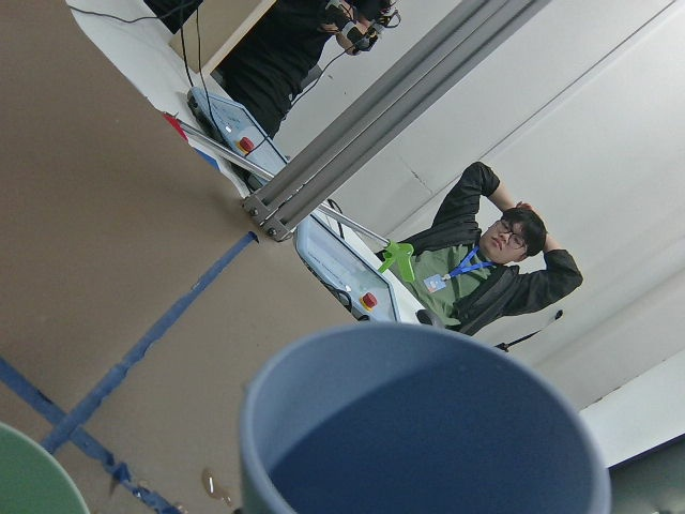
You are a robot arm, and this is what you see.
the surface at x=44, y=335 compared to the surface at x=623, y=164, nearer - The surface at x=44, y=335
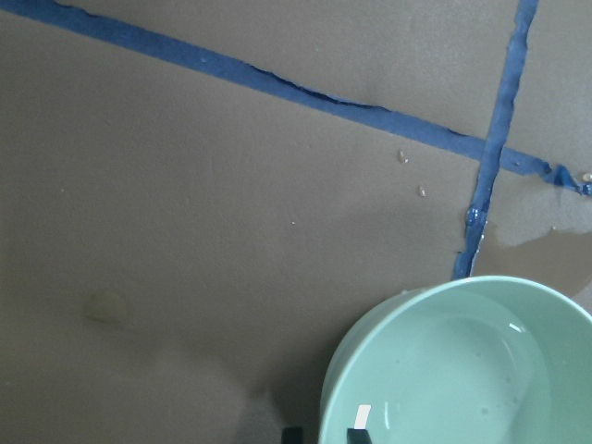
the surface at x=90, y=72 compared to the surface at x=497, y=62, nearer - The surface at x=90, y=72
